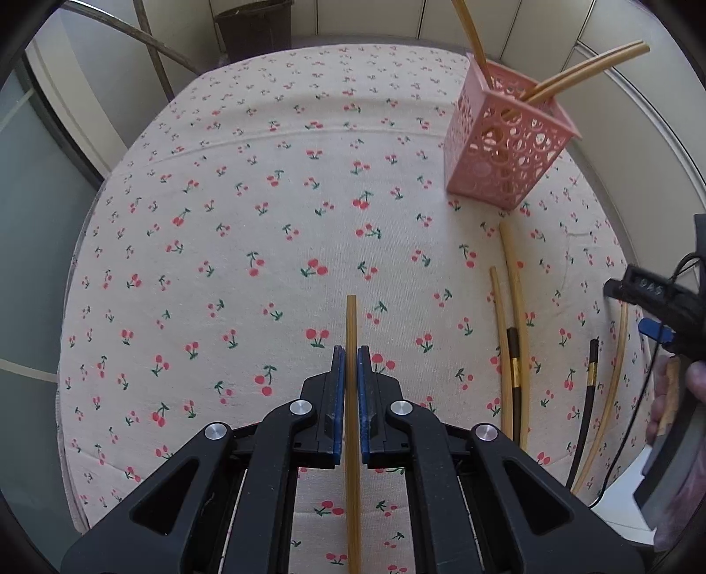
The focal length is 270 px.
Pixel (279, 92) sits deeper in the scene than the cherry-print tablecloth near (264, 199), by 49 mm.
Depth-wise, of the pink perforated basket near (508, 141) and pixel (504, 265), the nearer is the pink perforated basket near (508, 141).
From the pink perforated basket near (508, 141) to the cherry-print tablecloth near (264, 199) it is 182 mm.
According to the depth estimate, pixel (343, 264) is 179 mm from the camera.
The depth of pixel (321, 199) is 197 mm.
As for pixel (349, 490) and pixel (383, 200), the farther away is pixel (383, 200).
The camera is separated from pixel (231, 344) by 157 mm.
